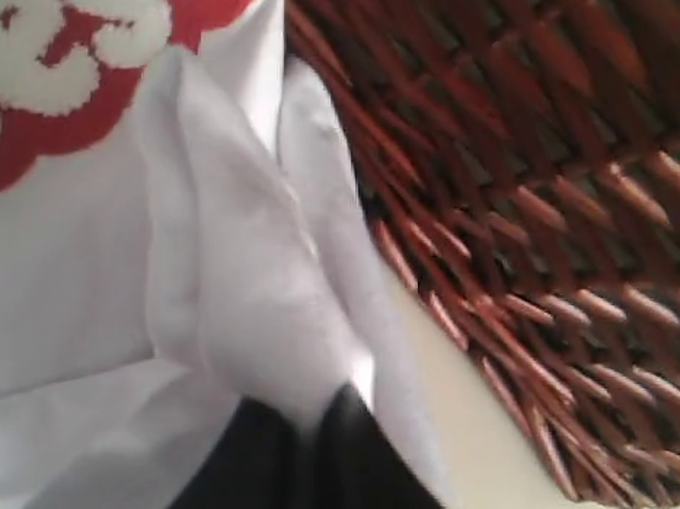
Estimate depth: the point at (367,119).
22.5 cm

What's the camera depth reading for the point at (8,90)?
20.4 cm

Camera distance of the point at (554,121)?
18.1 cm

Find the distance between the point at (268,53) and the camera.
20.9 cm

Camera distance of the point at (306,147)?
22.0 cm

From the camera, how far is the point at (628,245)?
19.6 cm

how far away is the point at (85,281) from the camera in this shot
20.1 cm

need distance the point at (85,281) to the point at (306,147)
7.7 cm

